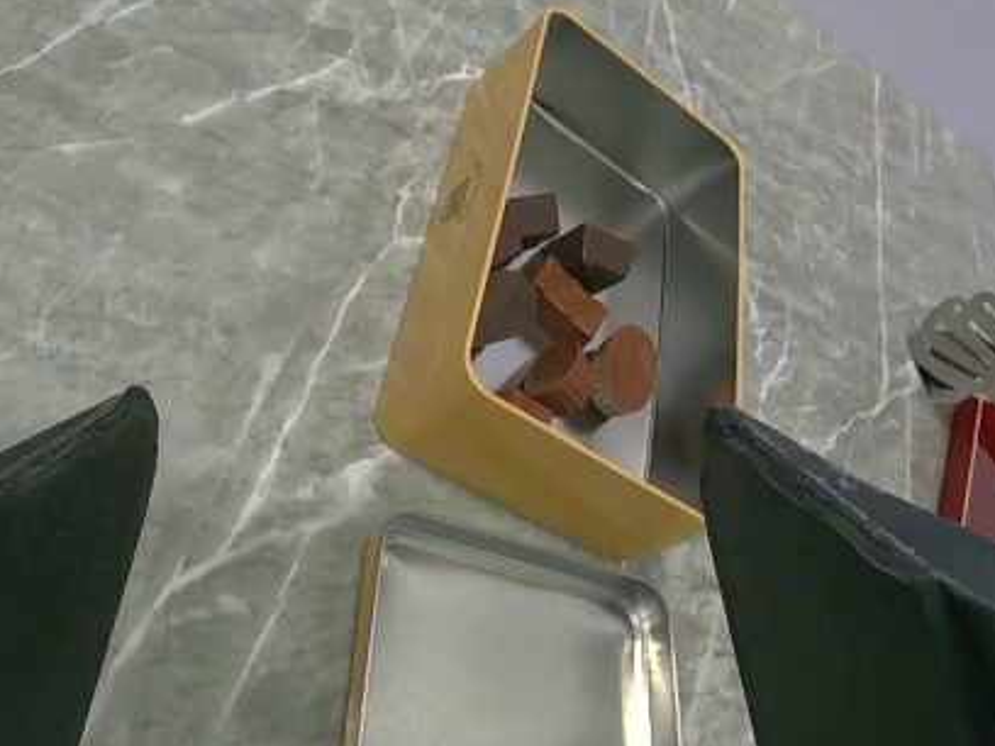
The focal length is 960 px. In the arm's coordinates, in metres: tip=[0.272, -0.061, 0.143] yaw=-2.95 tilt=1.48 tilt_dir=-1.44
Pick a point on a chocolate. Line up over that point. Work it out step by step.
Chocolate: at (571, 315)
Where the gripper would land: (129, 610)
Gap right in the picture ≈ 0.133 m
Gap up in the picture ≈ 0.128 m
Picture right, in the arm's axes = (cos(yaw), sin(yaw)) = (cos(-2.95), sin(-2.95)) = (-0.982, -0.190)
Picture up, in the arm's axes = (-sin(yaw), cos(yaw)) = (0.190, -0.982)
Move = gap right * picture right + gap up * picture up = 0.133 * (-0.982, -0.190) + 0.128 * (0.190, -0.982) = (-0.106, -0.151) m
Target = tip + move = (0.272, -0.061) + (-0.106, -0.151) = (0.166, -0.212) m
Distance to move = sqrt((-0.106)^2 + (-0.151)^2) = 0.184 m
Lined up already (within 0.02 m)? 0.184 >= 0.02, so no
